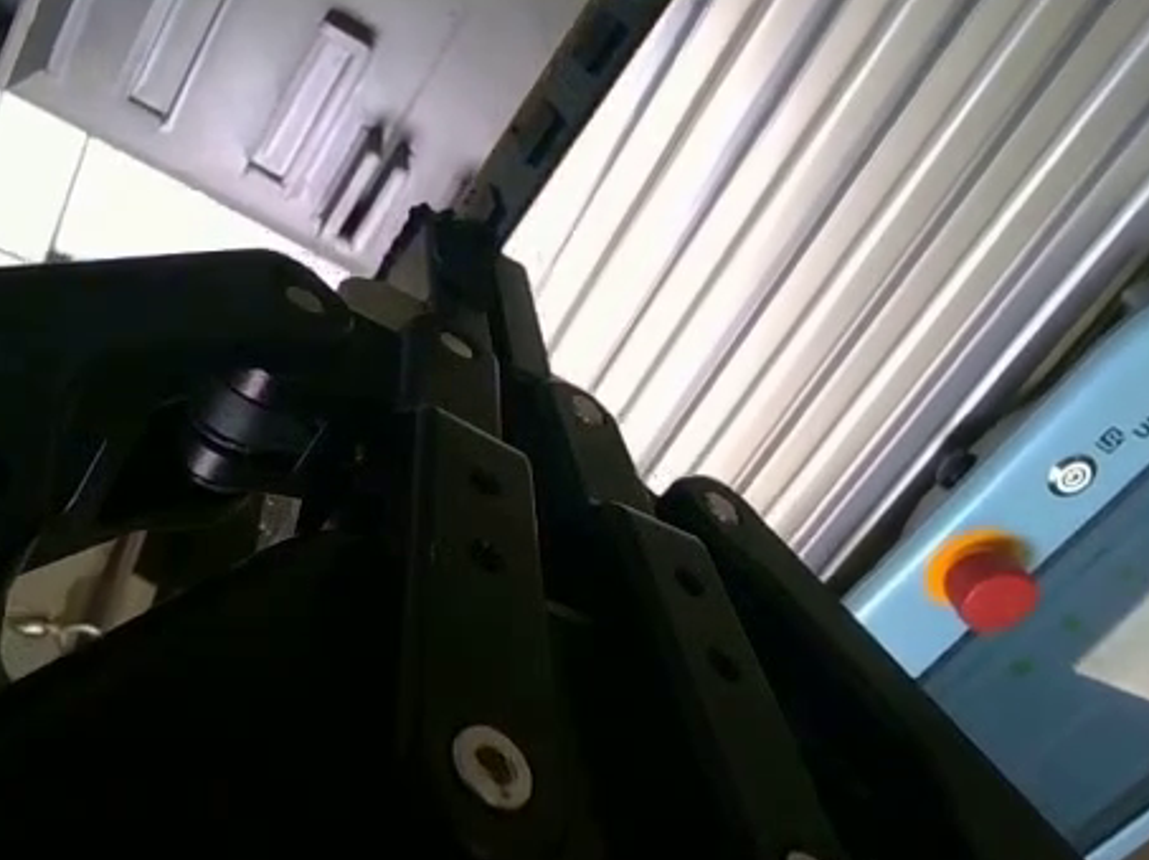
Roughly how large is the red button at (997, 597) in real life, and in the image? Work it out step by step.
Real size ≈ 2.9 cm
Endpoints: (965, 558), (1018, 623)
Size in pixels = √((1018 - 965)² + (623 - 558)²) = 84 px
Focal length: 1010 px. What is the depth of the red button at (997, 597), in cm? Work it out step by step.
Distance = focal length · real size / size in pixels = 1010 · 2.9 / 84 = 34.9 cm
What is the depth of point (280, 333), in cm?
10.2
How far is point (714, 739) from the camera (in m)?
0.071
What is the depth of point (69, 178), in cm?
34.5
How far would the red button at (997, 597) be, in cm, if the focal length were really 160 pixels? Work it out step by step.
Distance = focal length · real size / size in pixels = 160 · 2.9 / 84 = 5.5 cm
